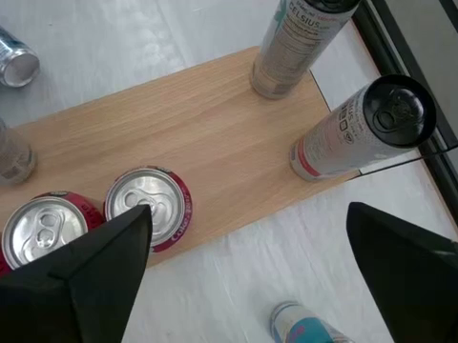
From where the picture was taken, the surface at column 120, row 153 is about 0.337m away.
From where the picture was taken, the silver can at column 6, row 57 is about 0.331m away.
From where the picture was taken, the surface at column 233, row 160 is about 0.353m away.
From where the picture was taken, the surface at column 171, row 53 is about 0.415m away.
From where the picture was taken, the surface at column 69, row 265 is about 0.063m away.
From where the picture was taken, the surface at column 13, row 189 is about 0.314m away.
